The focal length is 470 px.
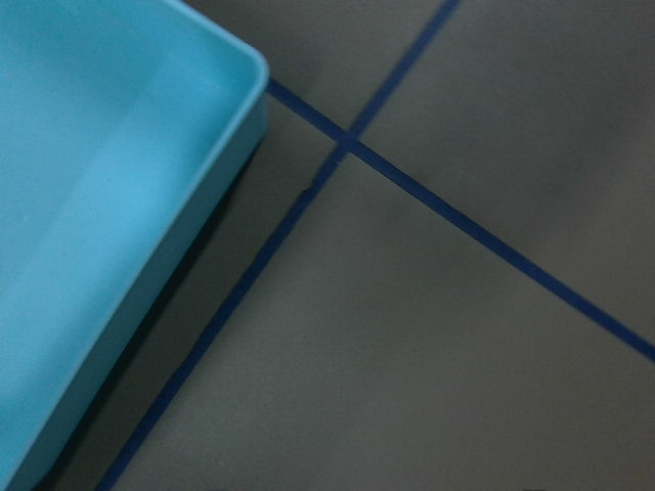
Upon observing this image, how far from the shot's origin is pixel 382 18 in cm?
34.3

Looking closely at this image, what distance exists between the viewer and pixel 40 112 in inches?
13.32

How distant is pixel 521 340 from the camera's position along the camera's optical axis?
344 millimetres

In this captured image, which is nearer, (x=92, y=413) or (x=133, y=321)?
(x=133, y=321)

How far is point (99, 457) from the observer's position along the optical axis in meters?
0.339

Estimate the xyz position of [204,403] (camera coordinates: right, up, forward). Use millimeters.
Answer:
(-90, -115, 341)

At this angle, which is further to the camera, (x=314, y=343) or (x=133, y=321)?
(x=314, y=343)

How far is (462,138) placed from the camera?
1.128 feet

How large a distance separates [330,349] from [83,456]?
19.3 cm

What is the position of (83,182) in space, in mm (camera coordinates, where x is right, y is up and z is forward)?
(-176, 44, 339)

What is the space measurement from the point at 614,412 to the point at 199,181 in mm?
333

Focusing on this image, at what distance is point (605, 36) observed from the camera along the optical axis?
1.131ft

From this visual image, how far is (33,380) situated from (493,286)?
0.338 metres

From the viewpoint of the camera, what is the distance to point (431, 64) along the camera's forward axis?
1.126 ft

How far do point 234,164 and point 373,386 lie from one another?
18.4 centimetres

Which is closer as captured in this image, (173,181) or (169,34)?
(169,34)

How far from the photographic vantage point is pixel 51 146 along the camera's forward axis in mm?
338

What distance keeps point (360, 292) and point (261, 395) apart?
10.3cm

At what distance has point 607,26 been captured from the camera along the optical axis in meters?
0.345

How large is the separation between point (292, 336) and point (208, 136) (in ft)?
0.512

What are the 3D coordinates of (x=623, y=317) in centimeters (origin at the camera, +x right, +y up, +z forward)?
(21.6, -5.4, 34.6)
